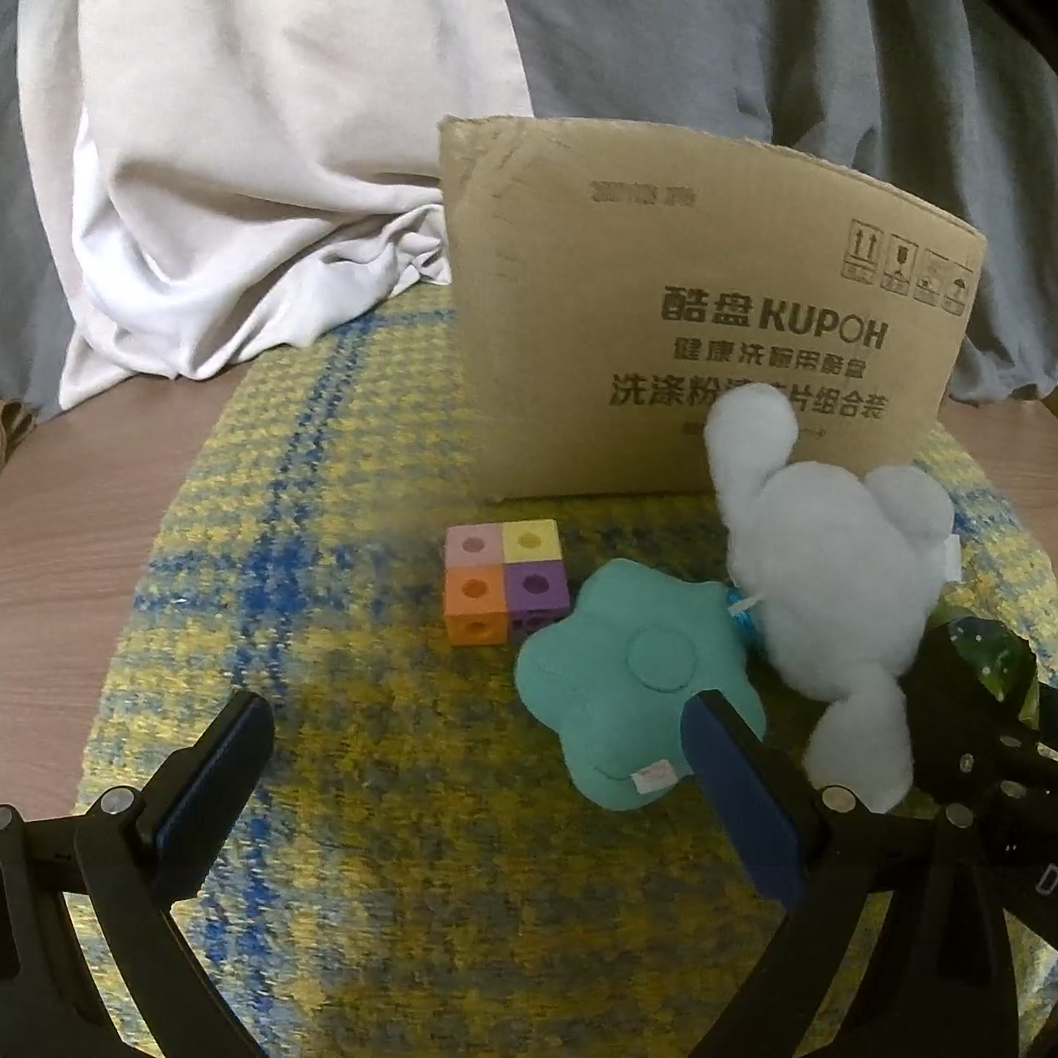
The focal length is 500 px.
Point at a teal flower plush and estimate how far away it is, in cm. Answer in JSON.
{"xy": [606, 677], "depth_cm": 13.2}
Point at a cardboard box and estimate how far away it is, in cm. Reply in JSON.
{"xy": [634, 269], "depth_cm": 13.5}
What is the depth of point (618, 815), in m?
0.126
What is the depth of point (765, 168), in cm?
10.1
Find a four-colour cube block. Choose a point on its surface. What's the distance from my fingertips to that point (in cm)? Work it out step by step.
Where the fingertips would meet: pixel (477, 683), depth ≈ 13.1 cm
Four-colour cube block: pixel (507, 585), depth ≈ 16.2 cm
Ahead = object depth − fingertip depth = 16.2 − 13.1 = 3.1 cm
Right of the fingertips ≈ 1.0 cm
Down from the fingertips ≈ -2.4 cm
Straight-line distance = √(ahead² + right² + down²) = √(3.1² + 1.0² + (-2.4)²) = 4.0 cm
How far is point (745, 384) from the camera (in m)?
0.163
